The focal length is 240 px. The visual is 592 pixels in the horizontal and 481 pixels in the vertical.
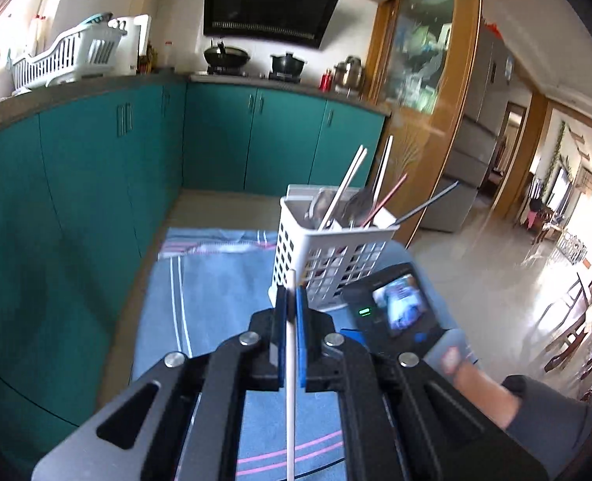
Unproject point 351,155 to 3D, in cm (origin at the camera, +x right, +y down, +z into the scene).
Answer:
(37.8, -57.0, 152.2)

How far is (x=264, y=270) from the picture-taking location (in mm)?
401

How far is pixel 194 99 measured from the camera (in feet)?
3.735

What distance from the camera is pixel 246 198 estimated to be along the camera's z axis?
63.01 inches

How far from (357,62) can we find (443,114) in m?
0.927

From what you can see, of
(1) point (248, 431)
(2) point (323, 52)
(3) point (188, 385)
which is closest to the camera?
(3) point (188, 385)

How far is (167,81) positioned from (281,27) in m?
1.055

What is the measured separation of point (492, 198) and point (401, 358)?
531.8 cm

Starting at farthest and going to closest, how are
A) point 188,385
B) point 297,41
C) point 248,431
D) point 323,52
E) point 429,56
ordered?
1. point 323,52
2. point 297,41
3. point 429,56
4. point 248,431
5. point 188,385

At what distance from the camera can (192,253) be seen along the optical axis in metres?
0.391

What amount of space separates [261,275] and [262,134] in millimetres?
1204

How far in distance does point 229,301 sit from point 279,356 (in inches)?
11.04

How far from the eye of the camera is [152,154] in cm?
85.9

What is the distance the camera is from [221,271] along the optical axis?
376mm

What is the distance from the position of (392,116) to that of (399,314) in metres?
1.573

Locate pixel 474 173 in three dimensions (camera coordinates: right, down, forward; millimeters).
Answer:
(1477, -530, 1525)

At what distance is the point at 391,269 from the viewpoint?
0.216 m

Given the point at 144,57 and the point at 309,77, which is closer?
the point at 144,57

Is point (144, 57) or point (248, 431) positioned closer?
point (248, 431)

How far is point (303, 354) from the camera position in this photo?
75mm

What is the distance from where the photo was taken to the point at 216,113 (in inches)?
48.15

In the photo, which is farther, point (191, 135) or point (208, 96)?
point (191, 135)

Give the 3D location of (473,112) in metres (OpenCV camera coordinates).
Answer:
(1.300, -0.909, 1.202)
